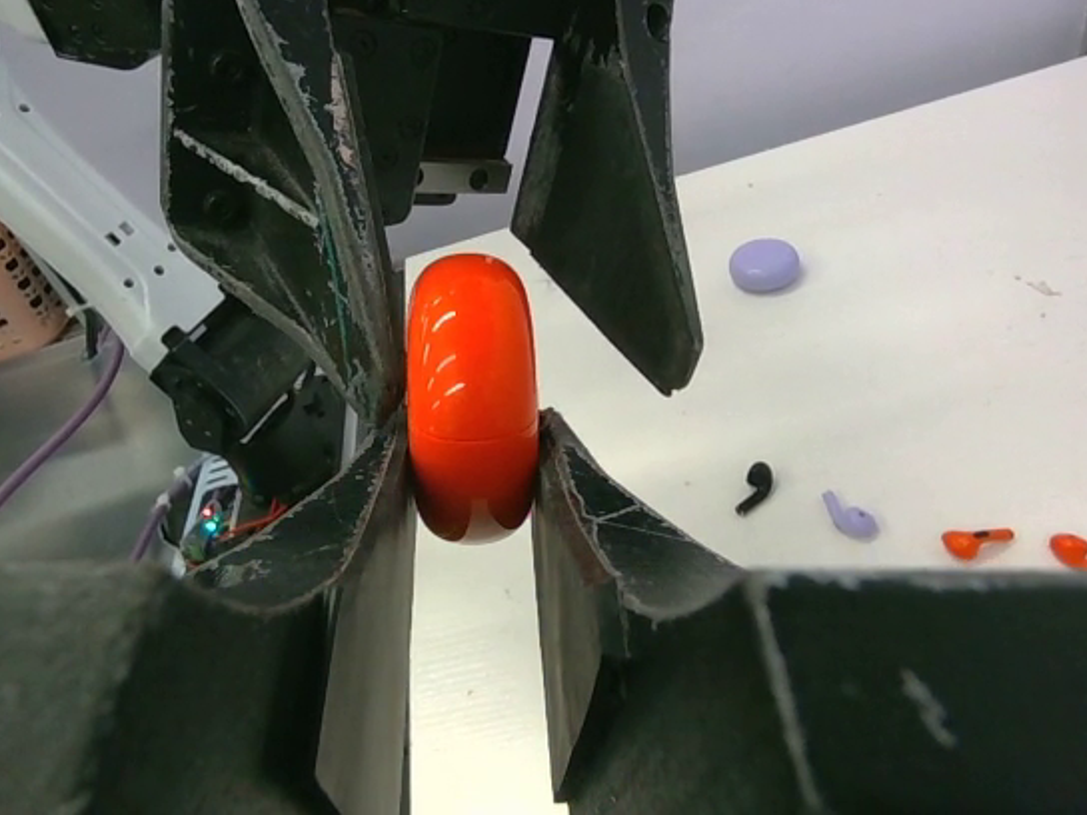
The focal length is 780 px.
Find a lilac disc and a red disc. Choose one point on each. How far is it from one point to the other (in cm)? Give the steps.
Lilac disc: pixel (764, 264), depth ≈ 56.0 cm
Red disc: pixel (472, 360), depth ≈ 11.2 cm
Offset in the image plane ≈ 20.9 cm
Depth offset = 56.0 - 11.2 = 44.8 cm
Distance = sqrt(offset in the image plane^2 + depth offset^2) = sqrt(20.9^2 + 44.8^2) = 49.4 cm
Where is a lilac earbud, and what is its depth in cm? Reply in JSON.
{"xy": [854, 520], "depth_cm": 40.3}
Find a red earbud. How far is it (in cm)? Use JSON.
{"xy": [1072, 550], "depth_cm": 36.0}
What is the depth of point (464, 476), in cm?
11.5
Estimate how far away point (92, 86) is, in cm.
68.0
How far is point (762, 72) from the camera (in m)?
0.72
